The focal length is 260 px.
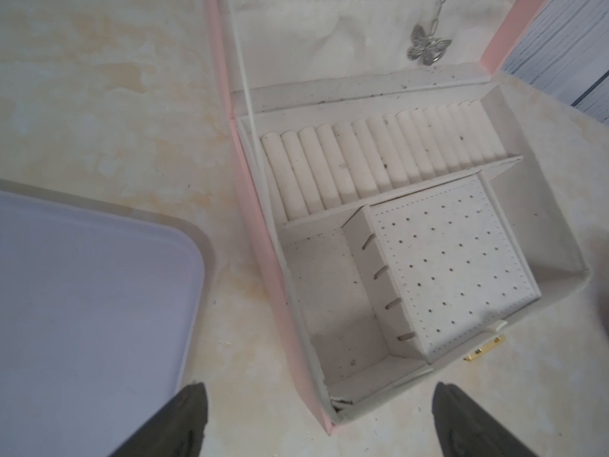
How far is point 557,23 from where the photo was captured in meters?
0.313

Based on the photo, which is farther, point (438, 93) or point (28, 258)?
point (438, 93)

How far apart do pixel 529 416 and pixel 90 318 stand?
0.379 metres

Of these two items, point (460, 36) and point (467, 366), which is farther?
point (467, 366)

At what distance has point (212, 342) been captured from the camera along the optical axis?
0.627 ft

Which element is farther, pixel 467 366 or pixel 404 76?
pixel 467 366

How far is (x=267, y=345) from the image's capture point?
0.199m

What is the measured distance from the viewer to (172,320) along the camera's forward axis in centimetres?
18.7

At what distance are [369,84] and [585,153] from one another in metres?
0.397

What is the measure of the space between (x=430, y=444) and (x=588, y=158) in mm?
432

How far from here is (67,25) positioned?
0.233 m

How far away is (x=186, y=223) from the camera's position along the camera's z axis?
0.211 m

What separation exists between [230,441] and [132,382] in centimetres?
7.6

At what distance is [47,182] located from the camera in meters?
0.197

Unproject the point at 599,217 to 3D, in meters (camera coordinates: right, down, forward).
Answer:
(0.393, -0.014, 0.337)

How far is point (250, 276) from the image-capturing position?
8.29 inches

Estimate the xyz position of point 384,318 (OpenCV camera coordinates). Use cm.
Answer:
(6.3, 6.6, 20.0)
